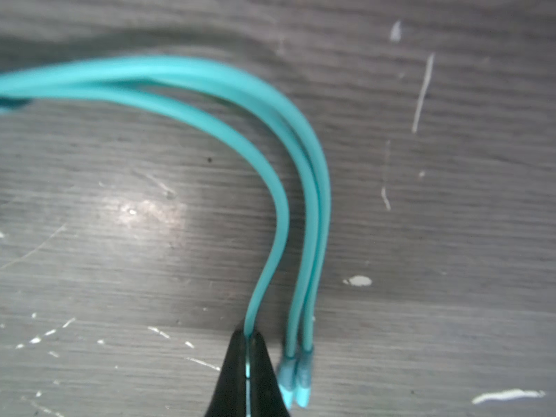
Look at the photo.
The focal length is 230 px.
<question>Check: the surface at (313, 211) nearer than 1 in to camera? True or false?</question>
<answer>False</answer>
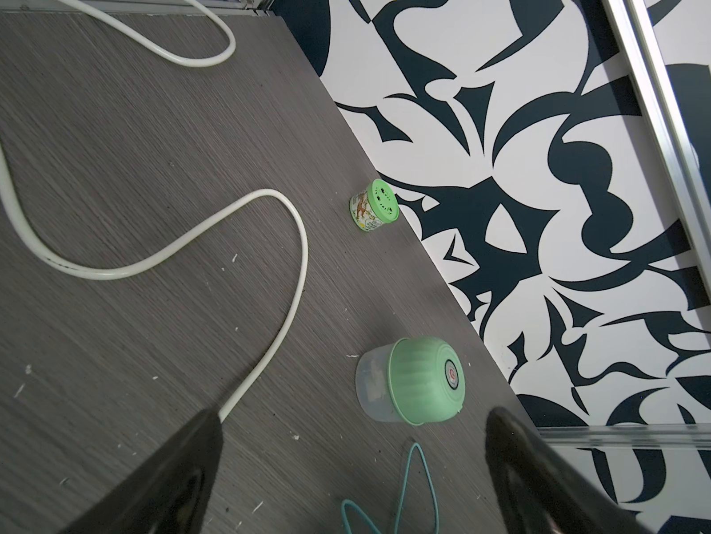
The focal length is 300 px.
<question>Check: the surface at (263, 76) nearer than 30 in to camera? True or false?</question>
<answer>True</answer>
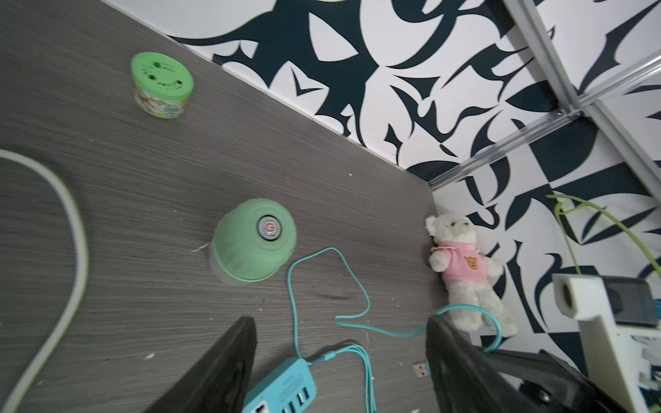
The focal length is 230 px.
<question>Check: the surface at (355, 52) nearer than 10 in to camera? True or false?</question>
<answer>False</answer>
